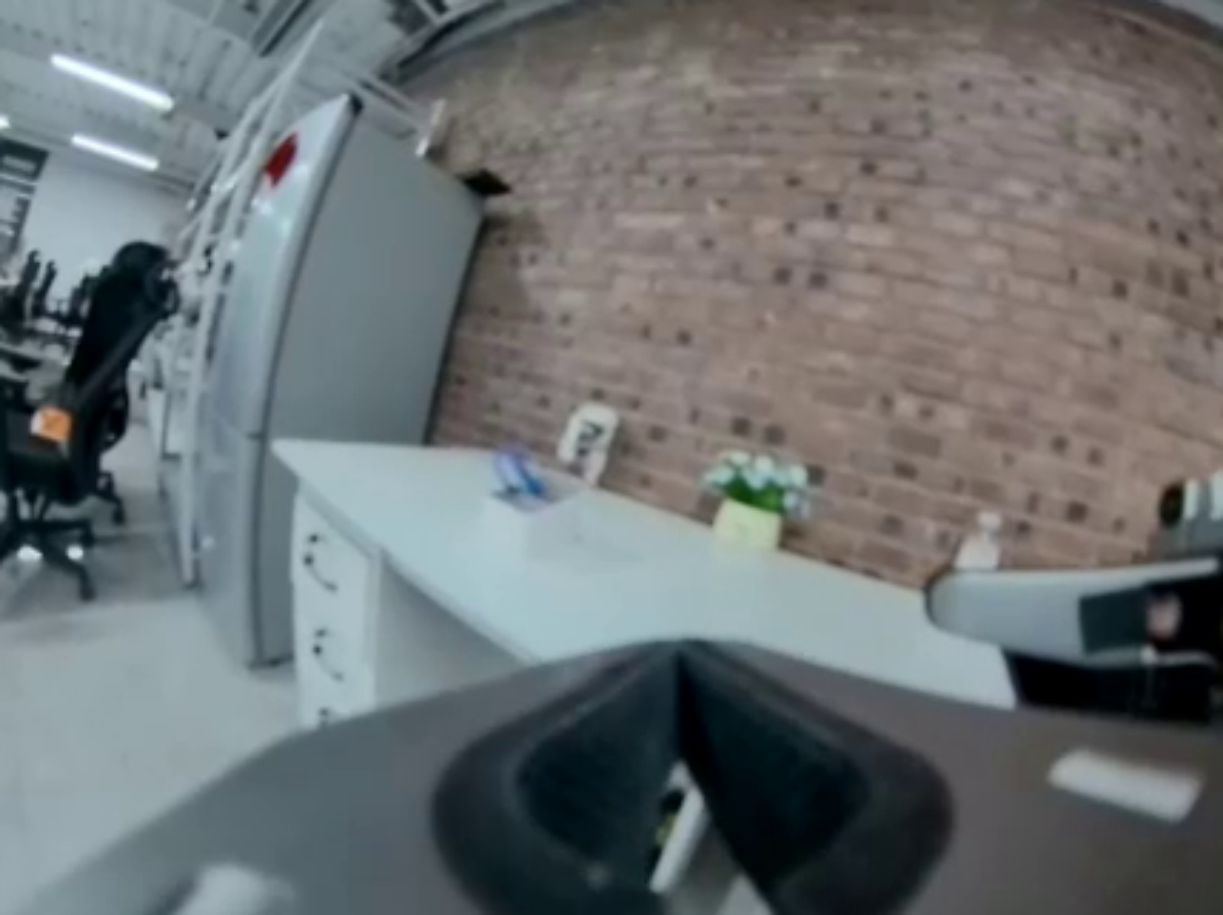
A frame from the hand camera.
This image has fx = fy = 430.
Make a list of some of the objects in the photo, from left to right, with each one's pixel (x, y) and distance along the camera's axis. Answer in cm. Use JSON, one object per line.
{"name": "yellow flower pot", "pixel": [736, 523], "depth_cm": 79.0}
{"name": "white bottle", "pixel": [982, 551], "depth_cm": 63.7}

